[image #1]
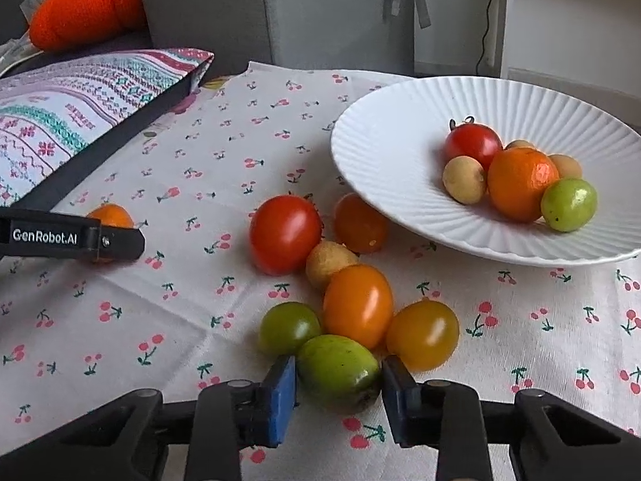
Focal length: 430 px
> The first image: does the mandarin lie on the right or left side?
right
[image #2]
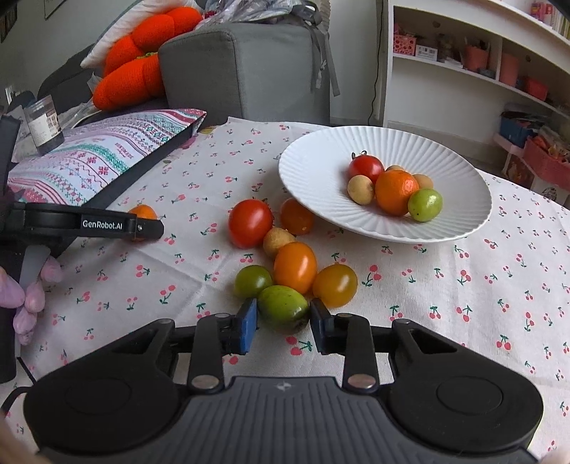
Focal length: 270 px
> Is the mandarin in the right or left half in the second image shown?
right
